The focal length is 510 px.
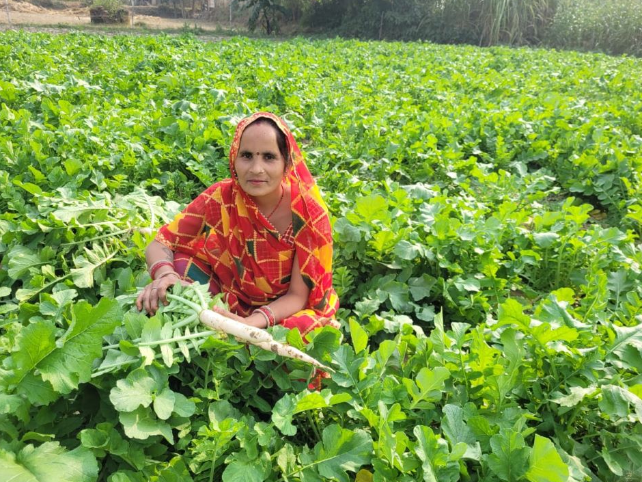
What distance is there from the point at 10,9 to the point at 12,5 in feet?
5.86

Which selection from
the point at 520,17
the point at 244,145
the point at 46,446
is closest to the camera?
the point at 46,446

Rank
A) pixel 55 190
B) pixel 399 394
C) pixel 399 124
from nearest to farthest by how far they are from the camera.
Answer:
pixel 399 394 → pixel 55 190 → pixel 399 124

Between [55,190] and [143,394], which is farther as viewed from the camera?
[55,190]

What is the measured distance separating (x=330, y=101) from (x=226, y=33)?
23621 mm

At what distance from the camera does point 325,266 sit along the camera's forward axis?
92.4 inches

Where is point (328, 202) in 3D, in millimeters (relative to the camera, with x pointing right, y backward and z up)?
(57, -3680, 283)

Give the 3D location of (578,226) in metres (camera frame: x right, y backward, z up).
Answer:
(1.70, -3.35, 0.09)

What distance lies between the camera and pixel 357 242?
3.02 metres

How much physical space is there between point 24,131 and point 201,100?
7.39 feet

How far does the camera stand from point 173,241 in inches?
98.5

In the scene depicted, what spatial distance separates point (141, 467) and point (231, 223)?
117 cm

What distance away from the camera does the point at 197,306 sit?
188 cm

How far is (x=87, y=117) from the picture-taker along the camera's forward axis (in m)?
4.91

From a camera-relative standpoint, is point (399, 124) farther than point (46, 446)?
Yes

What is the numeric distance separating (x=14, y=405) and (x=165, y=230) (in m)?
1.27

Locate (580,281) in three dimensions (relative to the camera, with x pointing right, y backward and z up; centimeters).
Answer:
(161, -316, -25)

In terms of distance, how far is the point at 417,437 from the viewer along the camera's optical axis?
4.92 feet

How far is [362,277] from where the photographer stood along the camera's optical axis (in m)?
3.24

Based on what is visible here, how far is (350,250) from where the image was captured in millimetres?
3039

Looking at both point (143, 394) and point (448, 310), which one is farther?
point (448, 310)

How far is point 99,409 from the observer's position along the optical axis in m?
1.65

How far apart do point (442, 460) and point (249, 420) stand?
0.66 metres
